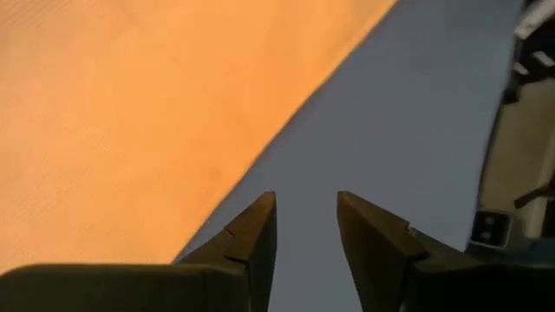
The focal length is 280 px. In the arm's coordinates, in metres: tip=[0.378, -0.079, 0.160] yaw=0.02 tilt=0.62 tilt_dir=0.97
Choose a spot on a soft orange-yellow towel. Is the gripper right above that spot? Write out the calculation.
Soft orange-yellow towel: at (154, 87)
Where the gripper would land: (225, 202)
Gap right in the image ~ -0.065 m
Gap up in the image ~ 0.098 m
Image right, in the arm's axes = (cos(yaw), sin(yaw)) = (cos(0.02), sin(0.02)) = (1.000, 0.020)
Image up, in the arm's axes = (-sin(yaw), cos(yaw)) = (-0.020, 1.000)
Move = gap right * image right + gap up * image up = -0.065 * (1.000, 0.020) + 0.098 * (-0.020, 1.000) = (-0.067, 0.097) m
Target = tip + move = (0.378, -0.079) + (-0.067, 0.097) = (0.311, 0.018) m
Distance to move = sqrt((-0.067)**2 + 0.097**2) = 0.118 m
Lined up (within 0.02 m)? 0.118 >= 0.02, so no
